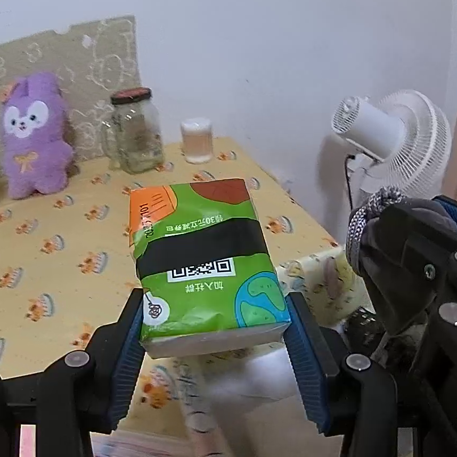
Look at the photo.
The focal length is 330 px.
Q: If a horizontal line sweeps up the photo from its bottom edge, which would it touch first, the green tissue pack or the purple plush rabbit?
A: The green tissue pack
Q: Viewed in portrait after an anticlockwise quarter-turn, does the purple plush rabbit lie toward the bottom or top?
A: Bottom
Q: Would someone be mistaken to describe the green tissue pack as smaller than the purple plush rabbit?
A: No
Q: A list of the two items meant to run from right to left was accidentally written left to right. Which item heads that mistaken list, the green tissue pack or the purple plush rabbit?
A: The purple plush rabbit
